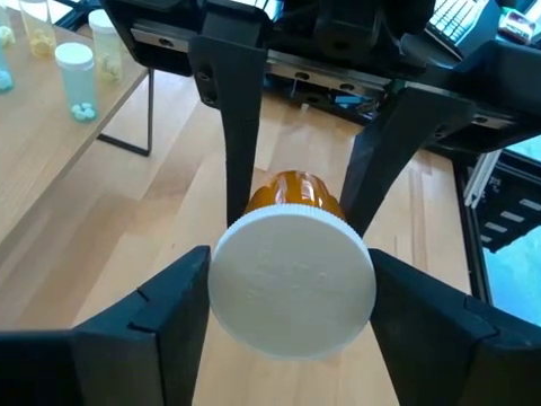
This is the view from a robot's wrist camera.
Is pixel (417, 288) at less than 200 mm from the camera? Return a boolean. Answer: true
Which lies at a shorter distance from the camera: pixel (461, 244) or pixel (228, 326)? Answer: pixel (228, 326)
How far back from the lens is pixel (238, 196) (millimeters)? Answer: 147
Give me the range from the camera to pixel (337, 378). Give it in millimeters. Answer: 398
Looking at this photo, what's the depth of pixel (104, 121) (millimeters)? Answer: 328
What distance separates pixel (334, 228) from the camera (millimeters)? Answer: 94
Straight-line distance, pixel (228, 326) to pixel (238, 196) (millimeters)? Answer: 60
